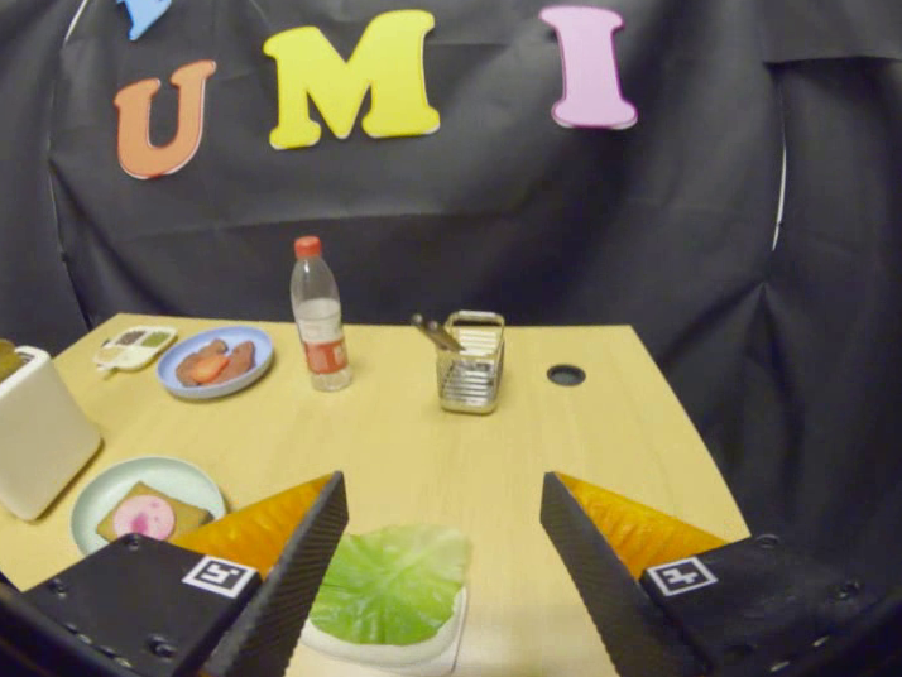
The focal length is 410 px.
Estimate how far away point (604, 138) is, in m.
0.670
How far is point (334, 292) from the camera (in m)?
0.491
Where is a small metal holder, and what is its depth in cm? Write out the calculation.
Pixel: (466, 369)
Edge pixels: (438, 359), (502, 364)
Apparent size = √((502 − 438)² + (364 − 359)²) = 64 px
True size ≈ 7.4 cm
Distance from the camera = focal length × true size / apparent size = 410 × 7.4 / 64 = 47.4 cm
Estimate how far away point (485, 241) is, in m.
0.777
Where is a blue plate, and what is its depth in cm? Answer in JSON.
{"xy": [235, 334], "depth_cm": 64.5}
